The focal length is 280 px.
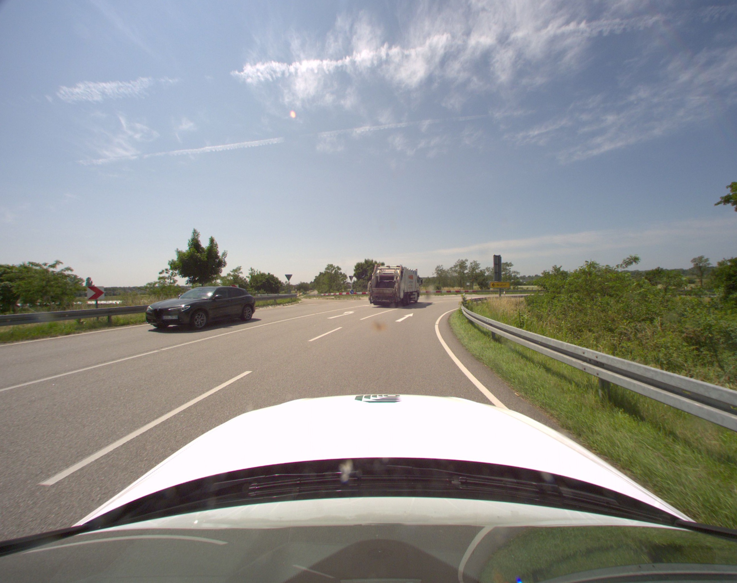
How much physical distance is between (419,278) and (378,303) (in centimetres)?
875

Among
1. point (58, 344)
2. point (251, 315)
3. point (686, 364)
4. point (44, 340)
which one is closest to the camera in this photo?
point (686, 364)

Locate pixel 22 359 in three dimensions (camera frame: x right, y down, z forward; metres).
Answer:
(-7.85, 1.52, 6.15)

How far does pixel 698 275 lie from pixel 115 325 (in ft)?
319

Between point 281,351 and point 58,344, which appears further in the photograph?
point 58,344

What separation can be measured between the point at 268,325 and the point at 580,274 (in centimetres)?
1487

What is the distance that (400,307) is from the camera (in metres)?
23.3

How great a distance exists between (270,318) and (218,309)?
3.06 meters

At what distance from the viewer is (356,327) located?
1131cm

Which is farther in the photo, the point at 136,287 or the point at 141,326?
the point at 136,287

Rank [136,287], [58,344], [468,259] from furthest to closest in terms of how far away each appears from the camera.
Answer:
1. [468,259]
2. [136,287]
3. [58,344]

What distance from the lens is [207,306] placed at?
10769mm

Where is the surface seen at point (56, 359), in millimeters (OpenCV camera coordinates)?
(-7015, 1523, 6101)

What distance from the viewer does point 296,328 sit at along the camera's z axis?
36.0 ft

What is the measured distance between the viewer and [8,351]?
679 centimetres

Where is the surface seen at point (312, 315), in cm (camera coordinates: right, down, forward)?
(-351, 146, 1576)

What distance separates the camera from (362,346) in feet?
24.2

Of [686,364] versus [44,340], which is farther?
[44,340]

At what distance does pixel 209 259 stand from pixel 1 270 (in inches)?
607

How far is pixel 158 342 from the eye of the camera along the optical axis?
7976mm

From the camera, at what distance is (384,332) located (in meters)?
9.95

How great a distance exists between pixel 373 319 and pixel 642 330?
9.94 m

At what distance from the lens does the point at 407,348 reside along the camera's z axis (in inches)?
284
